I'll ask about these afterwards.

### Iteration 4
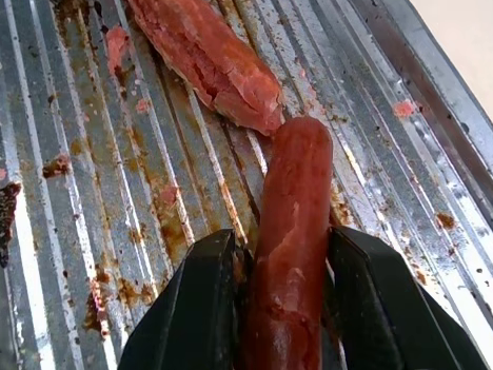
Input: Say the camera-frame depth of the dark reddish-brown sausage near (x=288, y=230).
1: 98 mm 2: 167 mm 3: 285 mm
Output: 1
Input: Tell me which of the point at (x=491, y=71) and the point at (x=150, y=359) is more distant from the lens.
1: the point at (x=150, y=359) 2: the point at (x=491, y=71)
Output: 2
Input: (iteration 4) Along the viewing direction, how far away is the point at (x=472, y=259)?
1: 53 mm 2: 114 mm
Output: 2

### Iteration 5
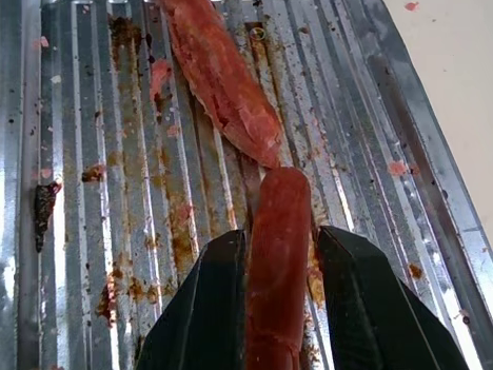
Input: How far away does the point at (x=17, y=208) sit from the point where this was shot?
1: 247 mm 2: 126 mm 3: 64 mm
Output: 2

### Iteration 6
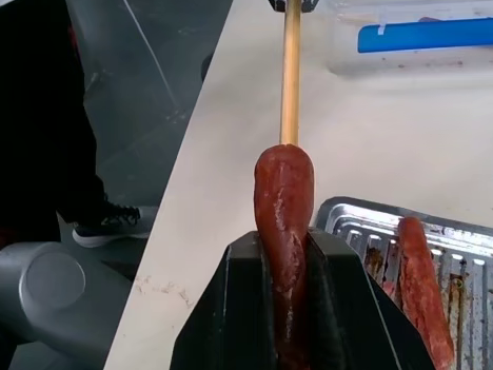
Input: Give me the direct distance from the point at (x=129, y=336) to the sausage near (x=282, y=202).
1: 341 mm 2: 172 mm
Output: 2
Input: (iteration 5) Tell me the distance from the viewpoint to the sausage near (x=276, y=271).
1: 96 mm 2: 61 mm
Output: 1
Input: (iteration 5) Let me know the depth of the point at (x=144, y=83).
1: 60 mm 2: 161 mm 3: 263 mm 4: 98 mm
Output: 2
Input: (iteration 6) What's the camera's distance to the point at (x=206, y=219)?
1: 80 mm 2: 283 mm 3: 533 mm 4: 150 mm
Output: 2
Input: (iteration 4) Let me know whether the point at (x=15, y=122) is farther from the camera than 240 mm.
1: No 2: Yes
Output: 1
